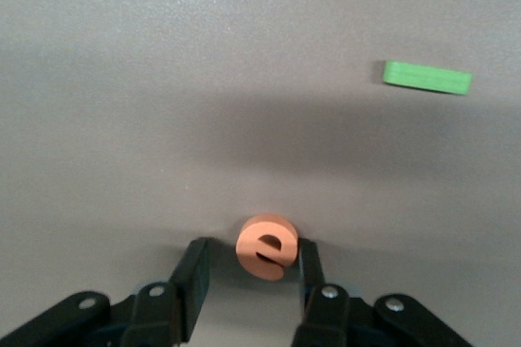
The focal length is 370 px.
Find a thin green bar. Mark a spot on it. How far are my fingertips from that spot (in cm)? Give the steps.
Where the fingertips would meet: at (255, 263), depth ≈ 16.4 cm
Thin green bar: at (404, 75), depth ≈ 13.6 cm
Ahead = object depth − fingertip depth = 13.6 − 16.4 = -2.8 cm
Right of the fingertips ≈ 5.7 cm
Down from the fingertips ≈ -8.0 cm
Straight-line distance = √(ahead² + right² + down²) = √((-2.8)² + 5.7² + (-8.0)²) = 10.2 cm
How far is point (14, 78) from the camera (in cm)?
14.5
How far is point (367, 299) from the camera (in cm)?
16.3
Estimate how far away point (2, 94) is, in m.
0.147
